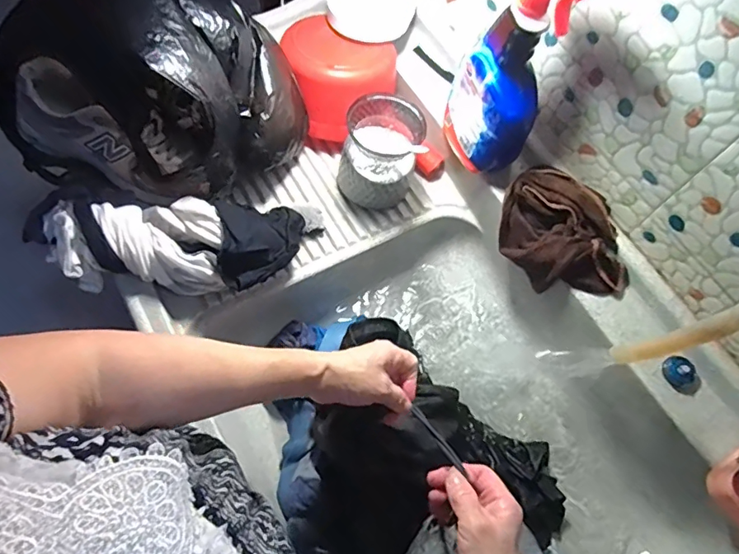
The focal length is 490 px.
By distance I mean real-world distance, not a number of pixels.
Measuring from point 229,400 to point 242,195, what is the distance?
0.330 m

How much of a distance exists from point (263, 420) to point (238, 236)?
0.267 m

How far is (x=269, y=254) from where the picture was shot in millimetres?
578

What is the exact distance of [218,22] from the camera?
1.761 ft

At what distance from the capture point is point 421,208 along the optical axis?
2.382 feet

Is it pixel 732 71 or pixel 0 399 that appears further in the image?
pixel 732 71

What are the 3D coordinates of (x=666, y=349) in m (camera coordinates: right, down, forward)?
(0.291, 0.071, 0.476)

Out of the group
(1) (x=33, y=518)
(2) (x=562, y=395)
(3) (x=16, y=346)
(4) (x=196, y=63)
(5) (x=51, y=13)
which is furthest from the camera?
(2) (x=562, y=395)

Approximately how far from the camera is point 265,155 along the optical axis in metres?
0.619

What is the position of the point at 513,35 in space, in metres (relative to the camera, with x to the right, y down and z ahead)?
(0.152, -0.256, 0.514)

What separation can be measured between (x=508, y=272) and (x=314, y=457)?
38.3cm

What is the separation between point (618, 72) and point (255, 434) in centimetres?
61.0

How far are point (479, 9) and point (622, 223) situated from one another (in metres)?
0.340

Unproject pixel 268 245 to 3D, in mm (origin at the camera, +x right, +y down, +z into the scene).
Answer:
(-120, -38, 577)

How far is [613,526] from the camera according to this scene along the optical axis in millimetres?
654

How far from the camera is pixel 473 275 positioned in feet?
2.527

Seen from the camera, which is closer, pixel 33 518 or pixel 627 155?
pixel 33 518

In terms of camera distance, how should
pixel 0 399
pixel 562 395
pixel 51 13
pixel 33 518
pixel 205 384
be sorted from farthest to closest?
pixel 562 395
pixel 51 13
pixel 205 384
pixel 0 399
pixel 33 518

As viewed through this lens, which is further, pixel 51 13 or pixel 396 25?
pixel 396 25

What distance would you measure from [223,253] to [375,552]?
38.0 centimetres

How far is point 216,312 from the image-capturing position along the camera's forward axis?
61.2cm

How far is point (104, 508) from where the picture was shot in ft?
0.674

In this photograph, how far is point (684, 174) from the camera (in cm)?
49.8
